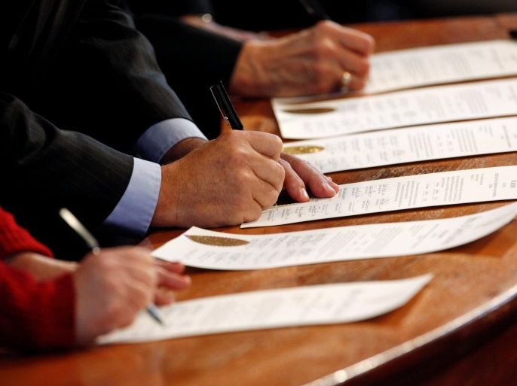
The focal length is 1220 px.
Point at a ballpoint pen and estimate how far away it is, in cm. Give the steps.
Pixel: (97, 250)
Edge pixels: (61, 209), (162, 323)
Size in the image = sqrt((162 - 61)^2 + (323 - 209)^2) = 152 px
True size: about 12.0 cm
Distance from the camera = focal length * true size / size in the image = 1220 * 12.0 / 152 = 96.3 cm
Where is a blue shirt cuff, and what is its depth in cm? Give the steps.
Pixel: (137, 201)
Edge pixels: (123, 232), (153, 162)
Size in the image = sqrt((153 - 123)^2 + (232 - 162)^2) = 76 px
True size: about 7.3 cm
Distance from the camera = focal length * true size / size in the image = 1220 * 7.3 / 76 = 117.2 cm
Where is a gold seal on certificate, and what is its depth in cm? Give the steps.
Pixel: (217, 241)
Edge pixels: (186, 235), (248, 243)
Size in the image = sqrt((248 - 186)^2 + (243 - 235)^2) = 63 px
True size: about 5.7 cm
Distance from the camera = focal length * true size / size in the image = 1220 * 5.7 / 63 = 110.4 cm
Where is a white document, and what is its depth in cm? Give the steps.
Pixel: (273, 308)
Edge pixels: (97, 340), (432, 277)
Size in the image = sqrt((432 - 97)^2 + (340 - 277)^2) = 341 px
True size: about 26.9 cm
Distance from the camera = focal length * true size / size in the image = 1220 * 26.9 / 341 = 96.2 cm
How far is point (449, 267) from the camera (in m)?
1.022
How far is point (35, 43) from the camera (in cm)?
129.5
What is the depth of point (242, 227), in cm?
116.1
